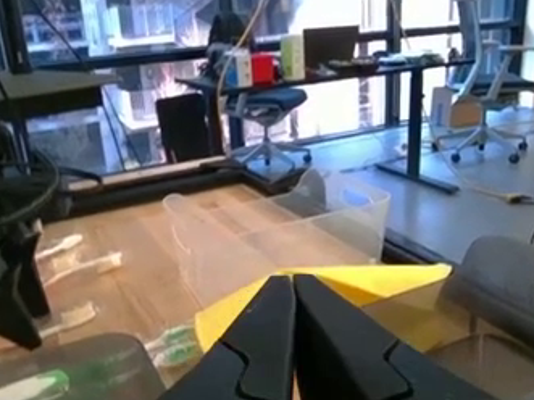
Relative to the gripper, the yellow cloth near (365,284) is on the right.
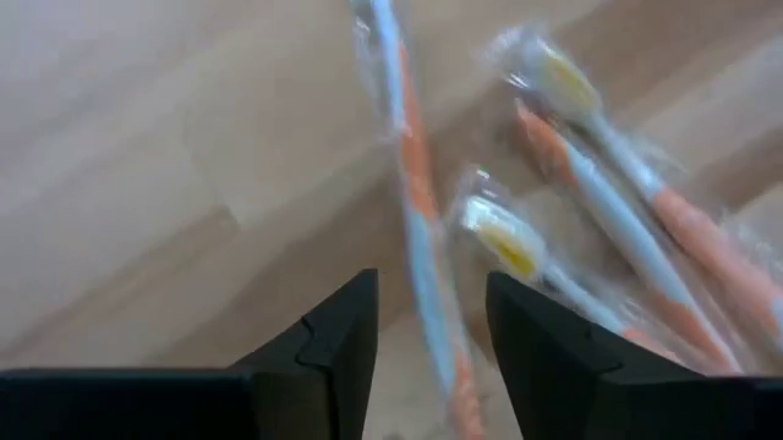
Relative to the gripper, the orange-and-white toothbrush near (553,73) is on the right.
